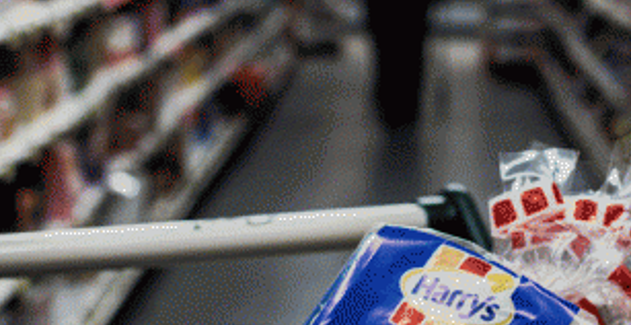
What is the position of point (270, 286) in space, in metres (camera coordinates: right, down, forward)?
(-0.17, 0.47, 4.52)

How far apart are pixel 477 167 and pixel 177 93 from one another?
165 cm

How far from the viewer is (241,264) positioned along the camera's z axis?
15.8 ft

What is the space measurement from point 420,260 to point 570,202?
0.18 metres

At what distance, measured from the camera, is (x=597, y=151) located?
6591mm

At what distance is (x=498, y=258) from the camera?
0.94 metres

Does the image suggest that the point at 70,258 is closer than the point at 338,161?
Yes

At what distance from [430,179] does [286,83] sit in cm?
334

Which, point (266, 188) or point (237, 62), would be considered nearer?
point (266, 188)

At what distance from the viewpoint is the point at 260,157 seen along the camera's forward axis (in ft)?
22.9

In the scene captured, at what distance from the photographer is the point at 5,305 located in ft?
11.0

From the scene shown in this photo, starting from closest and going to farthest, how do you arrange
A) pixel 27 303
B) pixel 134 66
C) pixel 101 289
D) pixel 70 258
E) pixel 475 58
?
pixel 70 258, pixel 27 303, pixel 101 289, pixel 134 66, pixel 475 58

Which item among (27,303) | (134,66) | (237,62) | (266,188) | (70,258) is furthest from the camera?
(237,62)

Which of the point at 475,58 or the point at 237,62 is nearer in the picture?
the point at 237,62

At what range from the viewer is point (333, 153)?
275 inches

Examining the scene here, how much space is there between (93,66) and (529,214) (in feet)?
12.2

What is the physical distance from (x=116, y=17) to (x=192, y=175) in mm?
1254

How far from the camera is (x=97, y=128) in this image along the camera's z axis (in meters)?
4.66

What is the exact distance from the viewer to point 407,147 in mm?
7053

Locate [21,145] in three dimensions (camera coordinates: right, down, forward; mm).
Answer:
(-835, -49, 3511)

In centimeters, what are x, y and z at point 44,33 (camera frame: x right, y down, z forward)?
(-85, -40, 388)

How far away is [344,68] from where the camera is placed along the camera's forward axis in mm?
10156

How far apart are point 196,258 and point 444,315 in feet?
1.18
